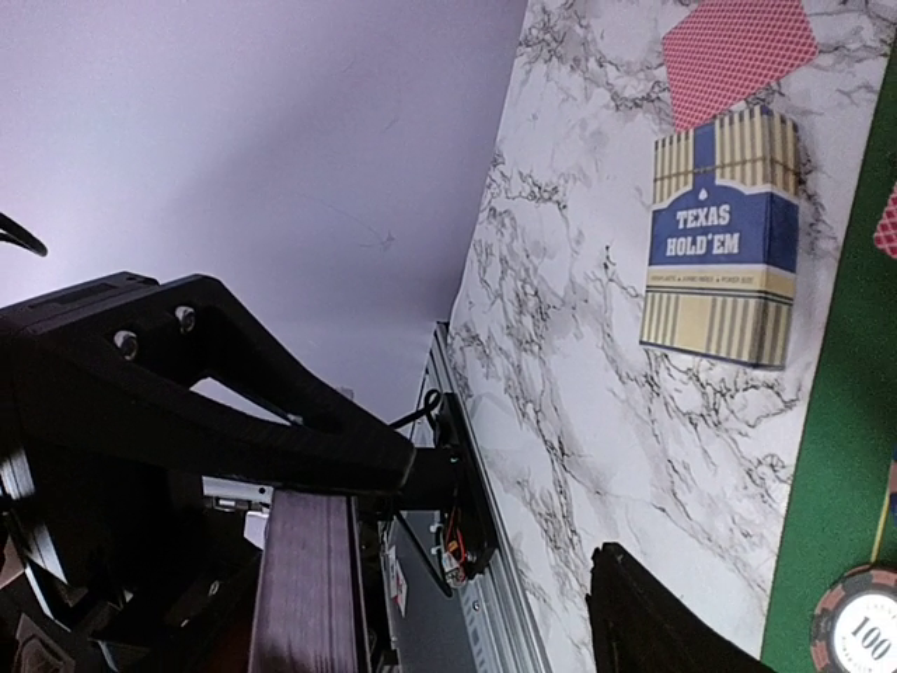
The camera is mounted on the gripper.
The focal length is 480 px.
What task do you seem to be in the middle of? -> I seem to be handling playing cards for a poker game.
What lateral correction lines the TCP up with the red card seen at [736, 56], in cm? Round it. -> 13 cm to the right
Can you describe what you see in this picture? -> A black gripper is beside a marble-patterned table with a blue and cream striped Texas Hold'em card box, red-backed playing cards, a green mat and a poker chip marked 100.
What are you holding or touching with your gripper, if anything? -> Possibly a stack of cards, seen edge-on
